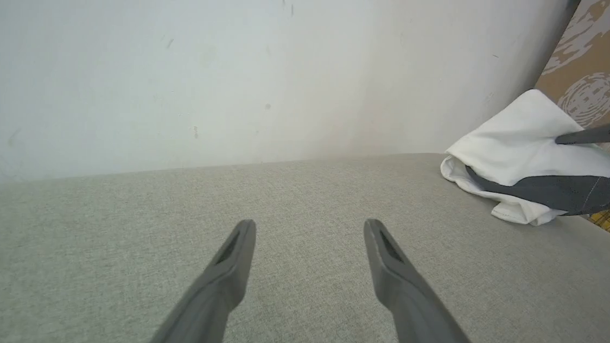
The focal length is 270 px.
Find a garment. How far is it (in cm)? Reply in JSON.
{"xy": [532, 172], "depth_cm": 32.5}
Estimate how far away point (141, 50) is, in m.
0.34
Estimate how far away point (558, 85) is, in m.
0.73
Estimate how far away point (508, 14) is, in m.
0.67
